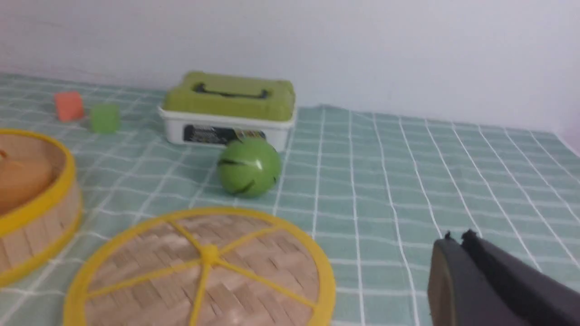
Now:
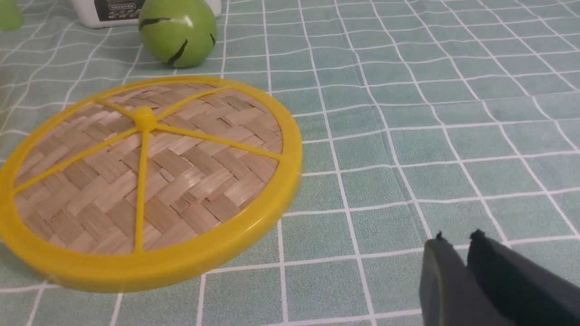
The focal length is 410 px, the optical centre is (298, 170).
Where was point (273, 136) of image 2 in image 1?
[311, 284]
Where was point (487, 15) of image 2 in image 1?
[518, 191]
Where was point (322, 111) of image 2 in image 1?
[357, 262]
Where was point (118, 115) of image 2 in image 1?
[186, 242]
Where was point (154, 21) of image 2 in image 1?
[232, 162]
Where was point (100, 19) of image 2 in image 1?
[183, 140]
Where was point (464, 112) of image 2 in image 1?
hidden
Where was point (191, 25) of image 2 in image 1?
[260, 168]
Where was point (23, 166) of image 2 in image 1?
[99, 274]
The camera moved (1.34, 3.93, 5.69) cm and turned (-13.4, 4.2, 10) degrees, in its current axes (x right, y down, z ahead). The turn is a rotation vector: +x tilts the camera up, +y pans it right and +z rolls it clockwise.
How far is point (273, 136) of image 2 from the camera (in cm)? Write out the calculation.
Match in image 1: (311, 284)
Lens distortion: small
Corrected for the turn = (311, 284) rotated by (13.4, -4.2, -10) degrees = (292, 184)
Parallax in y = 184 - 136 = 48 px
Pixels from centre = 184 - 170 = 14 px
Depth = (focal length * move down - pixels from centre * move ahead) / parallax = (410 * 3.93 - 14 * 5.69) / 48 = (1611.3 - 79.66) / 48 = 1531.64 / 48 = 31.9 cm
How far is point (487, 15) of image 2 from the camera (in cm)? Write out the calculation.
Match in image 1: (518, 191)
Lens distortion: small
Corrected for the turn = (518, 191) rotated by (13.4, -4.2, -10) degrees = (478, 60)
Parallax in y = 60 - 15 = 45 px
Pixels from centre = 60 - 170 = -110 px
Depth = (focal length * move down - pixels from centre * move ahead) / parallax = (410 * 3.93 - (-110) * 5.69) / 45 = (1611.3 - (-625.9)) / 45 = 2237.2 / 45 = 49.7 cm
